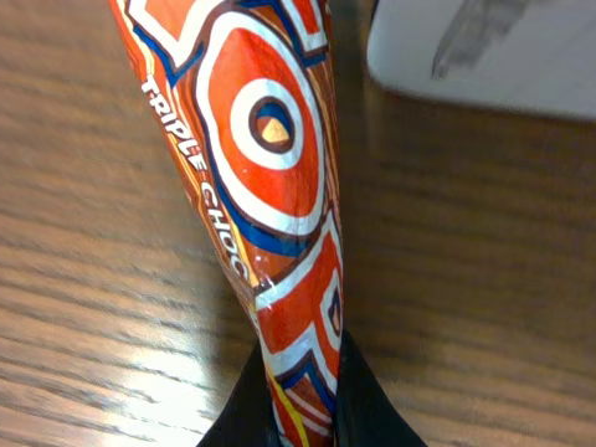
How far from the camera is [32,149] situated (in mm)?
96

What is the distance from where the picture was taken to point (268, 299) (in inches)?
2.39

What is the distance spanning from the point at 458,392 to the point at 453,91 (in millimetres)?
73

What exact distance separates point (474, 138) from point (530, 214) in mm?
23

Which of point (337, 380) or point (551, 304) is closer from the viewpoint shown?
point (337, 380)

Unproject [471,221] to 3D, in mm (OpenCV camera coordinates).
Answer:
(42, 0, 98)

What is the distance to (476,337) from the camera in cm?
9.9

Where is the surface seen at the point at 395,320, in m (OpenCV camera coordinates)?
(0.024, 0.024, 0.099)

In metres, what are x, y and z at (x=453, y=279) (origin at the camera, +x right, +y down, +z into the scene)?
(0.038, 0.014, 0.098)

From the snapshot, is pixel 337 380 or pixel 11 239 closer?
pixel 337 380

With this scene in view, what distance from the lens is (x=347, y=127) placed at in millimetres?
97

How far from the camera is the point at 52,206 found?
0.096 meters

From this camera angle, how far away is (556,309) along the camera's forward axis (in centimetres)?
9.9

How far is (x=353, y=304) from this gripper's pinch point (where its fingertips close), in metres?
0.020

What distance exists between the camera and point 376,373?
0.099 m

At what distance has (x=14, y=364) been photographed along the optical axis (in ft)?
0.322

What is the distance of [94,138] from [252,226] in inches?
2.35

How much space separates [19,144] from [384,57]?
0.290ft

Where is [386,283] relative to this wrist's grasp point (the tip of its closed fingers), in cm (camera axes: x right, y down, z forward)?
(2.2, -2.0, 0.3)

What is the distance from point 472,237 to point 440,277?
1.2cm

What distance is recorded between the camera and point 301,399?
6.4 cm

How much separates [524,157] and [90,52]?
10.7 cm

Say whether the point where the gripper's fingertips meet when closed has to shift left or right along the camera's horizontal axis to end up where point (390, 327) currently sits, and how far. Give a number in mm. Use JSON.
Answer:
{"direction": "right", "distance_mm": 23}
